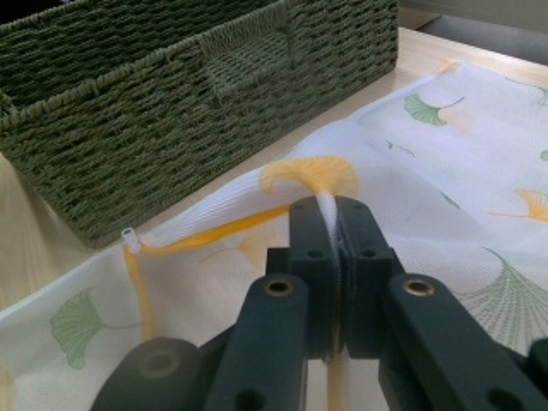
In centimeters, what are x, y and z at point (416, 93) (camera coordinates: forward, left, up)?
(37.5, -14.7, 11.5)

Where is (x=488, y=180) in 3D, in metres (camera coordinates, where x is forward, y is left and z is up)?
(0.278, -0.166, 0.019)

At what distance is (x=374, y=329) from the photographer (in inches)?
3.06

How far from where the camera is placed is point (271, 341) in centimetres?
5.6

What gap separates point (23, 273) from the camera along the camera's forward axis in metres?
0.316

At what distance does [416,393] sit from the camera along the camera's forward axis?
0.195 ft

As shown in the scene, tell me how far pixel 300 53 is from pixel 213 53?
8.8 cm

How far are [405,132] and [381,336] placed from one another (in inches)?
11.56

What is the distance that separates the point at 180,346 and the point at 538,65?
0.457 metres

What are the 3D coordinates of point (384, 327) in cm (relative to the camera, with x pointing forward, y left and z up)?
(7.6, -2.3, -2.5)

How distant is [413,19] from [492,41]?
0.336 meters

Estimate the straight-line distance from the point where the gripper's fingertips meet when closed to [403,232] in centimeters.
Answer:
15.6

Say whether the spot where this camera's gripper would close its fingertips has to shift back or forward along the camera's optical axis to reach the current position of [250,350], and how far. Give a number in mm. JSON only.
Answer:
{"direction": "back", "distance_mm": 57}

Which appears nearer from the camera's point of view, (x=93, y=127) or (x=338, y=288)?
(x=338, y=288)

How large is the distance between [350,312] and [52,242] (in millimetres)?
333

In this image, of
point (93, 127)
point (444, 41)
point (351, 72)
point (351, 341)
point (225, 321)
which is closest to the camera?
point (351, 341)

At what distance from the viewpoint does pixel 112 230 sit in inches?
12.33

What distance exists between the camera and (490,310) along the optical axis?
20.1 centimetres

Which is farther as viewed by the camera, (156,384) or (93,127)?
(93,127)

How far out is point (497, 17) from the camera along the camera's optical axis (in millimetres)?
1220

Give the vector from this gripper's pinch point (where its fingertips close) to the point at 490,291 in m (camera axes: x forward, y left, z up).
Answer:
(0.097, -0.111, -0.044)

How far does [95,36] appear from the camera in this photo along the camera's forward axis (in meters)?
0.466

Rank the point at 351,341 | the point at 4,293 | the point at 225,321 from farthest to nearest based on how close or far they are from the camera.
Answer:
1. the point at 4,293
2. the point at 225,321
3. the point at 351,341

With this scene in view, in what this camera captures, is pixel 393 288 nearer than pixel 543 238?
Yes

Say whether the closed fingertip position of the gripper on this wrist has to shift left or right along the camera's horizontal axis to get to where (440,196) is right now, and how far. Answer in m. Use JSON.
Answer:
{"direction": "right", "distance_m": 0.110}

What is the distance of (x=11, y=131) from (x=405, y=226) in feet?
0.861

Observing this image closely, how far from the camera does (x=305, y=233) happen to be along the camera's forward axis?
0.293 ft
